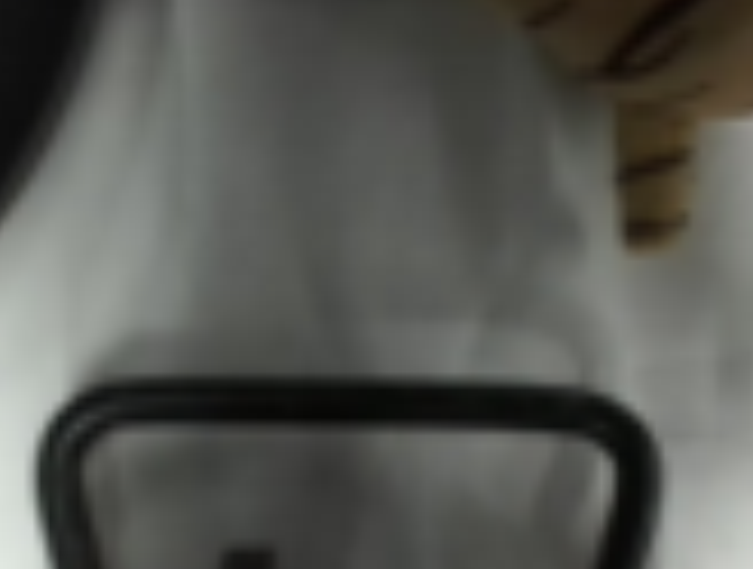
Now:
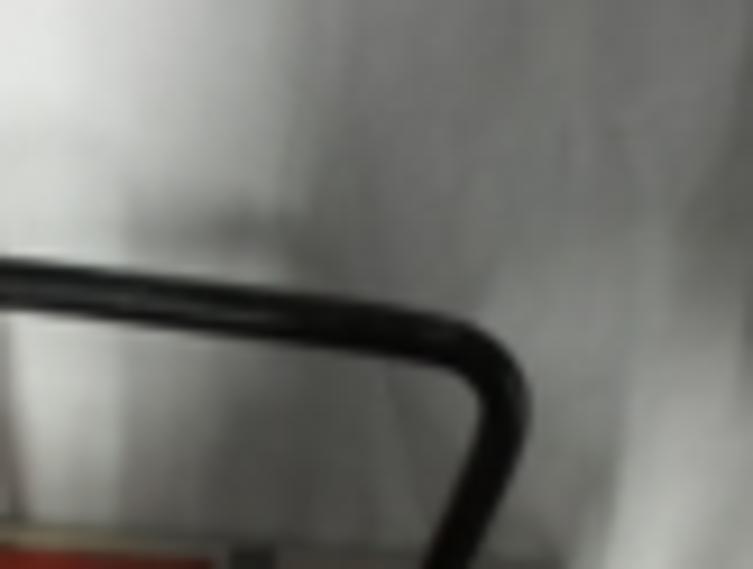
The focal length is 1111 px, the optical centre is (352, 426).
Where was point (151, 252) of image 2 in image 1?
out of view
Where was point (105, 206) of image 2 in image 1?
out of view
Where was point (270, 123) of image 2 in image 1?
out of view
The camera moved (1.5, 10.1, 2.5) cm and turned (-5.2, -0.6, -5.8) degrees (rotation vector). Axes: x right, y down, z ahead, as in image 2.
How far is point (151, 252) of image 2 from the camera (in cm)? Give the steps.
Same point in image 1: out of view, so can't triangulate
Estimated depth ~ 21.2 cm
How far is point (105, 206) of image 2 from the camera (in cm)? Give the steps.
Same point in image 1: out of view, so can't triangulate
Estimated depth ~ 20.9 cm
